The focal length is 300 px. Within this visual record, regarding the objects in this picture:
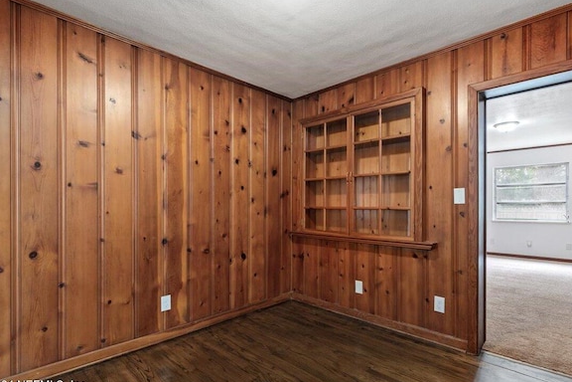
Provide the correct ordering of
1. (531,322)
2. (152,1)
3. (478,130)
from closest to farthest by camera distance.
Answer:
1. (152,1)
2. (478,130)
3. (531,322)

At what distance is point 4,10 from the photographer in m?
1.96

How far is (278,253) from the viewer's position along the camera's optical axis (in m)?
3.65

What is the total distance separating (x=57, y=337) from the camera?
2.11 metres

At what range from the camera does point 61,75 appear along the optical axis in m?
2.17

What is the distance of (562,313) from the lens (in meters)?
3.23

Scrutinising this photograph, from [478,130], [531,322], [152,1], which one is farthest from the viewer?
[531,322]

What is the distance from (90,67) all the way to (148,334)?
2.15 m

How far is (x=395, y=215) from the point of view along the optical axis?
2.98 metres

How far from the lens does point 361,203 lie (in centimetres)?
325

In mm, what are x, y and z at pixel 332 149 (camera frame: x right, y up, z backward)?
(551, 489, -3567)

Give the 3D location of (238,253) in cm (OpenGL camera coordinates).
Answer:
(-50, -66, -323)

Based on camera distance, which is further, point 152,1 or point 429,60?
point 429,60

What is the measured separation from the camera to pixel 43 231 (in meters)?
2.08

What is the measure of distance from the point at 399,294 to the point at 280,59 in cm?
245

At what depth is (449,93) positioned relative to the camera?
2.54m

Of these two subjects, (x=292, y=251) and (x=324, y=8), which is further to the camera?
(x=292, y=251)

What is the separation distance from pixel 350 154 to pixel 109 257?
7.84 feet

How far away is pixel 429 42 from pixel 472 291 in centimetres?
204

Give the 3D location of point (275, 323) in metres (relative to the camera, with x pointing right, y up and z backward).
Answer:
(-0.10, -1.31, -2.98)

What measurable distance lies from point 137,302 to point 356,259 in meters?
2.08

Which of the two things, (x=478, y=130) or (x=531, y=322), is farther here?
(x=531, y=322)

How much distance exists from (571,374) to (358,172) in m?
2.26
